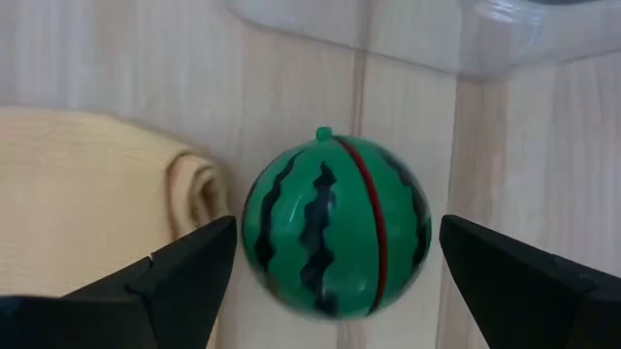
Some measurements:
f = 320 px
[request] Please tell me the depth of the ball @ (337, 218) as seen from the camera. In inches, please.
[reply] 3.3 in
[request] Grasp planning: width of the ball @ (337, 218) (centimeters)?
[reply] 5.6 cm
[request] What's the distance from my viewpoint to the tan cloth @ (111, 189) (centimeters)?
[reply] 11.7 cm
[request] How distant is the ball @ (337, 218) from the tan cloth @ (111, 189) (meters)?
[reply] 0.088 m
